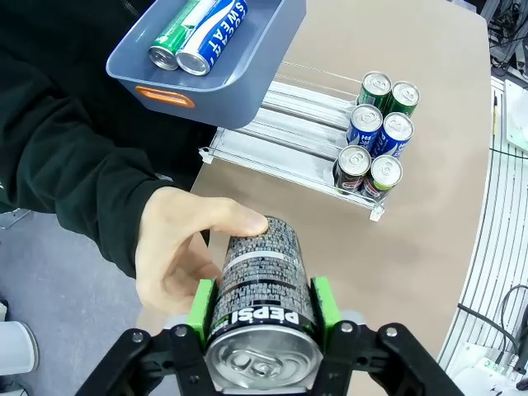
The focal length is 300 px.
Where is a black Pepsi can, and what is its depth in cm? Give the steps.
Pixel: (260, 276)
Edges: (214, 305), (313, 305)
Apparent size = 313 − 214 = 99 px
True size ≈ 4.5 cm
Depth = focal length × true size ÷ apparent size = 300 × 4.5 ÷ 99 = 13.6 cm
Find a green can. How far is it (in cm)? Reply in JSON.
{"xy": [175, 35], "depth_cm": 34.3}
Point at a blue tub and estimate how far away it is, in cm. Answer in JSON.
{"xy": [207, 78], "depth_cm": 36.5}
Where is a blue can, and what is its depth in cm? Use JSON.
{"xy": [210, 34], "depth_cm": 33.8}
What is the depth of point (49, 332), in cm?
147.9
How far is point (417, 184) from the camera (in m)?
0.544
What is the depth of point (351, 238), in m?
0.540
